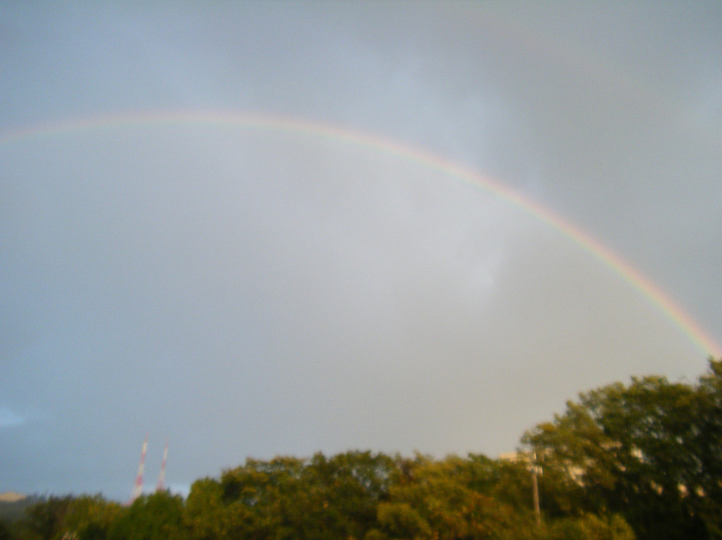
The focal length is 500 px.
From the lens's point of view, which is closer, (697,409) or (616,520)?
(616,520)

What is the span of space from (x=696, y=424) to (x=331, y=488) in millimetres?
25871

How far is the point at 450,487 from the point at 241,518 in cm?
1707

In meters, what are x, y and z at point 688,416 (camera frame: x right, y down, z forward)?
(21.89, 9.75, 33.47)

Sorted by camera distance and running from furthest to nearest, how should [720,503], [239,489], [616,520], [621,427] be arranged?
[239,489]
[621,427]
[720,503]
[616,520]

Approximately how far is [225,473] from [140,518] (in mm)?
9002

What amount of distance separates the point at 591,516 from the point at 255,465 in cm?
3347

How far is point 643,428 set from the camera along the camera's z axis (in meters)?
35.8

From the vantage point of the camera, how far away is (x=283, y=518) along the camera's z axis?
3784cm

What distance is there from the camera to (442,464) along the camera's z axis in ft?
116

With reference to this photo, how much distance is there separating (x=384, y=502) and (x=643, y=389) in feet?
67.1

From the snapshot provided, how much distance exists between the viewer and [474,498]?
2955cm

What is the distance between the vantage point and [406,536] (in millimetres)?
28422

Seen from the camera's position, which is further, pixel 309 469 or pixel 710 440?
pixel 309 469

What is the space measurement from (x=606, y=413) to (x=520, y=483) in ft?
29.0

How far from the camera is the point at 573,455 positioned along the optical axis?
113 feet

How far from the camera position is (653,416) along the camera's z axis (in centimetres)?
3538

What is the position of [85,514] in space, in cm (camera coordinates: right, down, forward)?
(-2656, 2360, 4828)

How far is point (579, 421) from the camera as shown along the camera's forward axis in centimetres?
3791

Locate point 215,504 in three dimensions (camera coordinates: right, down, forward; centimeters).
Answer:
(-1161, 1876, 4003)

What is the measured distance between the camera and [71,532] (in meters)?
47.7

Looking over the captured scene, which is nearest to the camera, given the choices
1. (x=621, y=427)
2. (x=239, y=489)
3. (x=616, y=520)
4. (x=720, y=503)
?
(x=616, y=520)

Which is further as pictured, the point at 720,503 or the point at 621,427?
the point at 621,427
